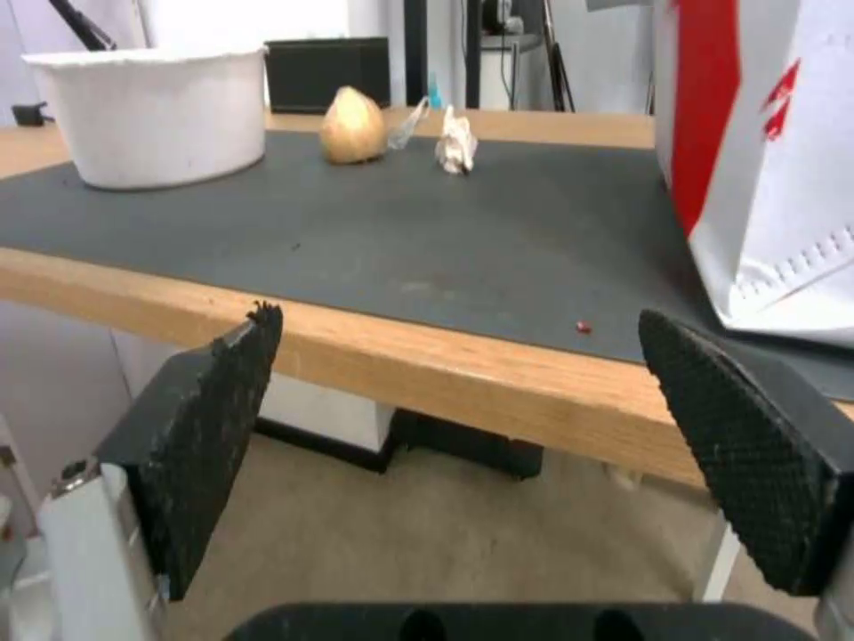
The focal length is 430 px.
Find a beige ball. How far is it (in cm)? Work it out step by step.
Location: (354, 134)
Endpoints: (320, 130), (383, 118)
Apparent size = sqrt((383 - 320)**2 + (130 - 118)**2) = 64 px
Actual size ~ 7.2 cm
Distance = focal length * actual size / apparent size = 430 * 7.2 / 64 = 48.4 cm
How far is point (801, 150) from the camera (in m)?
0.181
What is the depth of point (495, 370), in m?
0.203
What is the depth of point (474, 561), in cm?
97.3
